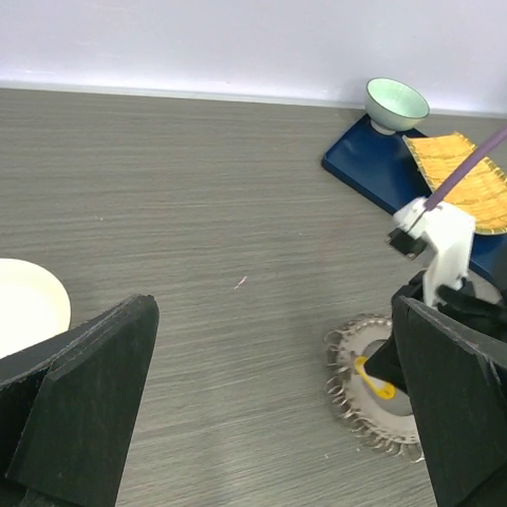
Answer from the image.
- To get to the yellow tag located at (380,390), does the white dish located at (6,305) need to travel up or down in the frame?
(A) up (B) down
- B
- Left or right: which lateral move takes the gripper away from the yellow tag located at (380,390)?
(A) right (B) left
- B
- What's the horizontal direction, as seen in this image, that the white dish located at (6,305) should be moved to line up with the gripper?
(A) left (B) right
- B
